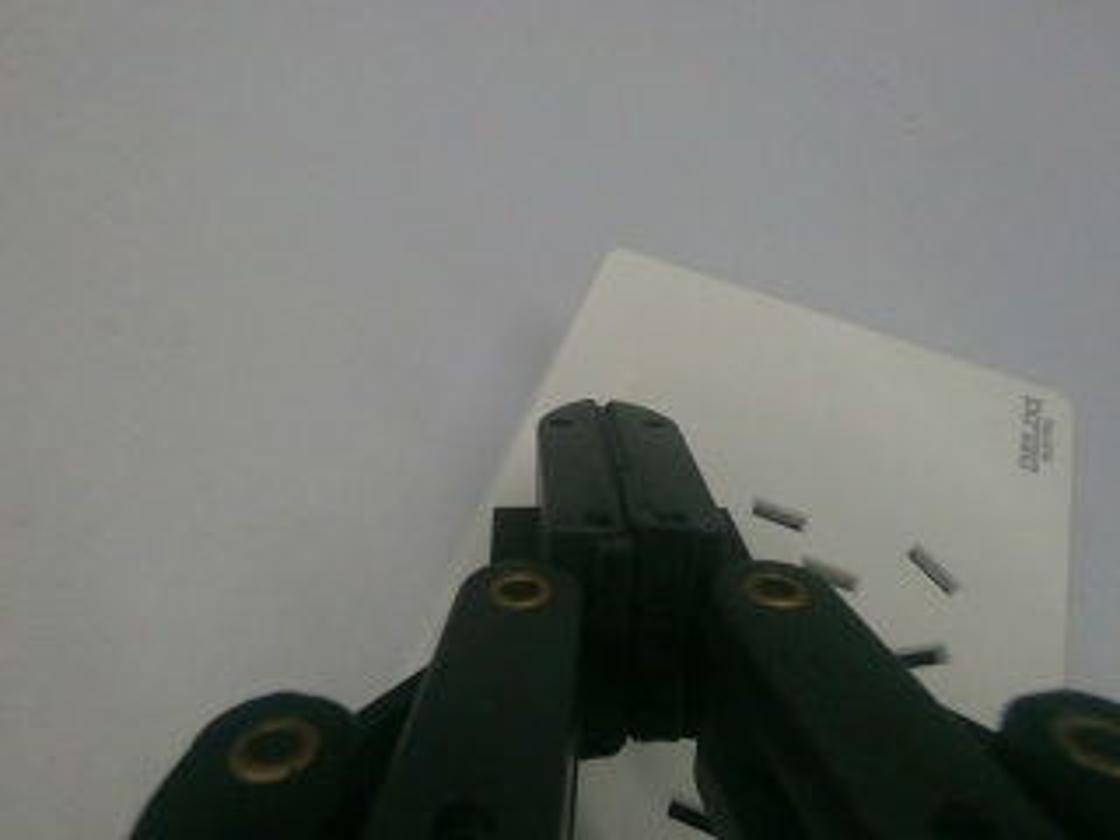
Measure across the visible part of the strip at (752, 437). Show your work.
True span ≈ 8.9 cm
Endpoints: (560, 351), (1068, 578)
Span in the image = √((1068 − 560)² + (578 − 351)²) = 556 px
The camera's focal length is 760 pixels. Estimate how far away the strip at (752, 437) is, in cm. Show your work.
Distance = focal length × true span / span in the image = 760 × 8.9 / 556 = 12.2 cm
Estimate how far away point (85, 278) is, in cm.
16.7
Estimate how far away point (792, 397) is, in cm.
13.3
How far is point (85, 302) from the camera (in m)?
0.16
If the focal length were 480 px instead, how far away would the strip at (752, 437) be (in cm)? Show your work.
Distance = focal length × true span / span in the image = 480 × 8.9 / 556 = 7.7 cm
